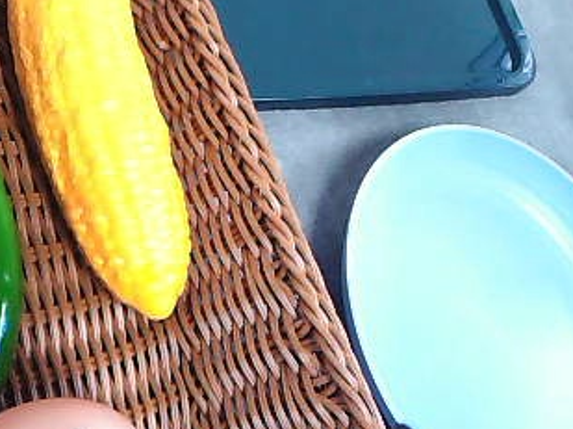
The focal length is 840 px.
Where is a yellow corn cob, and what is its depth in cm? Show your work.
Position in the image: (99, 119)
Edge pixels: (43, 155), (163, 119)
Size in the image = sqrt((163 - 43)^2 + (155 - 119)^2) = 125 px
Real size: about 4.4 cm
Depth = focal length * real size / size in the image = 840 * 4.4 / 125 = 29.6 cm
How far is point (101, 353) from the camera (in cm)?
30.3
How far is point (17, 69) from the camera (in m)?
0.309
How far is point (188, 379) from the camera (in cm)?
31.6
